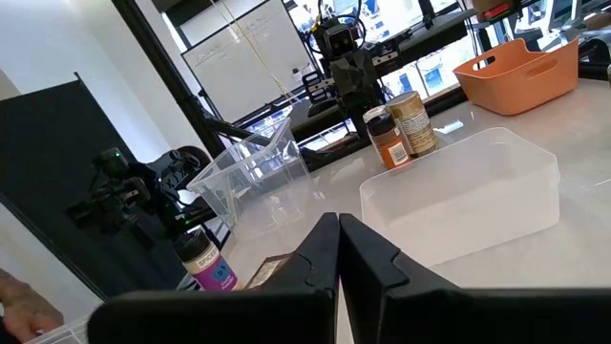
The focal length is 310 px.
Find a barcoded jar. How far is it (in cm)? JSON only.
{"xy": [389, 141], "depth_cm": 50.6}
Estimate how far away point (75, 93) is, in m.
2.07
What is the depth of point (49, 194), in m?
1.66
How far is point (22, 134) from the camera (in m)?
1.66
